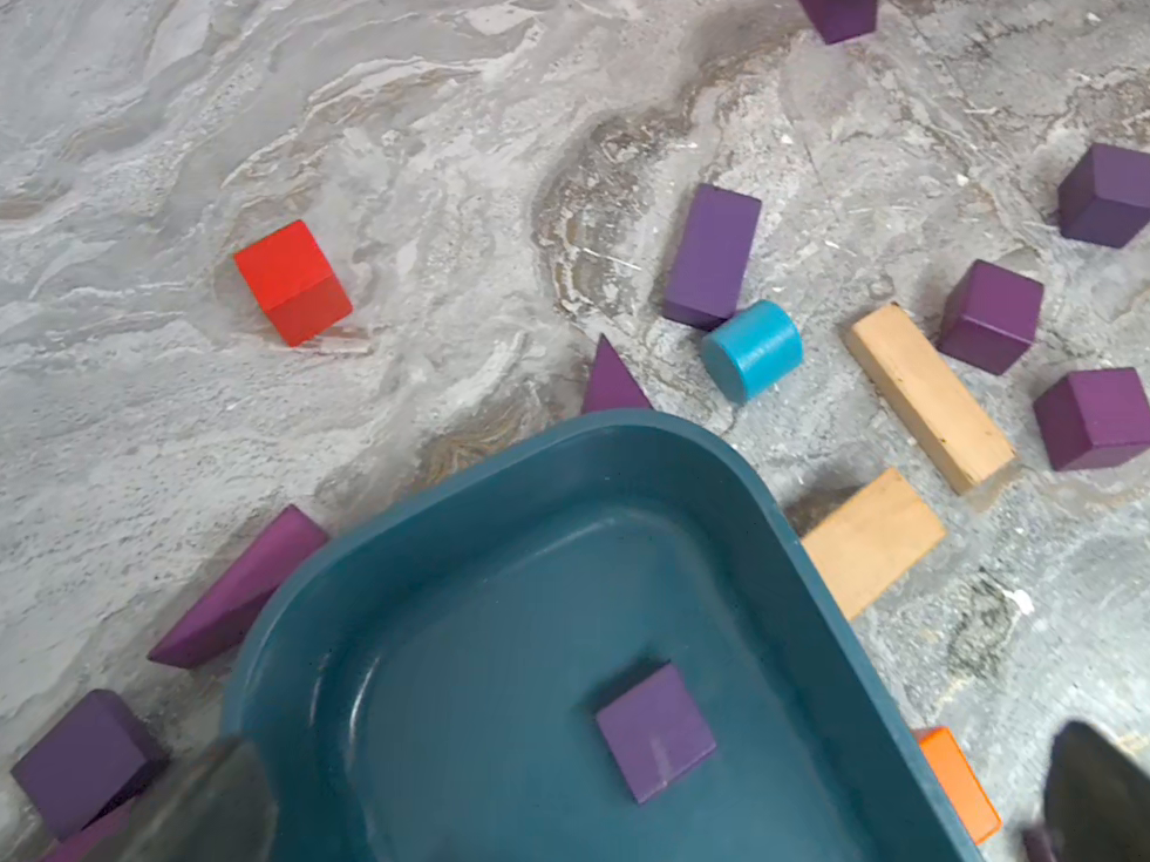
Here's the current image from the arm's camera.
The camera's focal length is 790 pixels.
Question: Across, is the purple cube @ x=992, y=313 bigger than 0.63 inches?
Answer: Yes

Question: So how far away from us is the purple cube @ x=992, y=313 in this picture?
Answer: Approx. 12.3 inches

